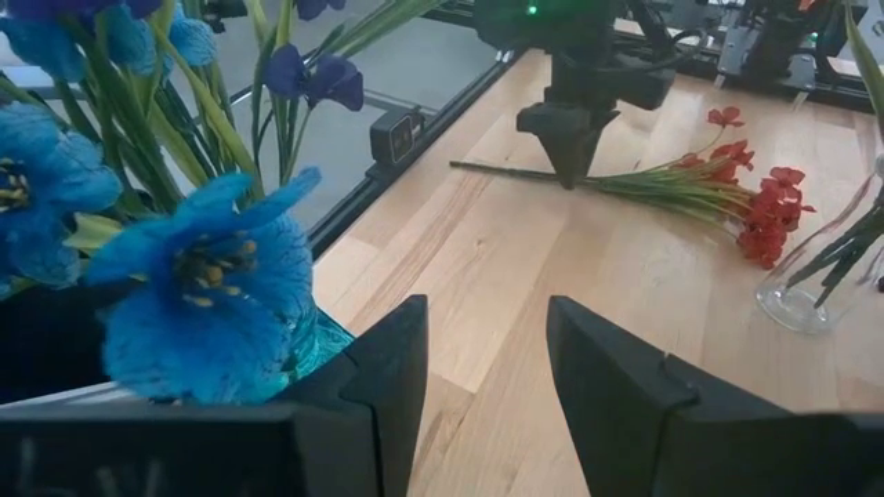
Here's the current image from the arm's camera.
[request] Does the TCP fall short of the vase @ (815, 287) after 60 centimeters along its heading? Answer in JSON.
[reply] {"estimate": false}
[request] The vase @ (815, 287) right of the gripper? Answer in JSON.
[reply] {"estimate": true}
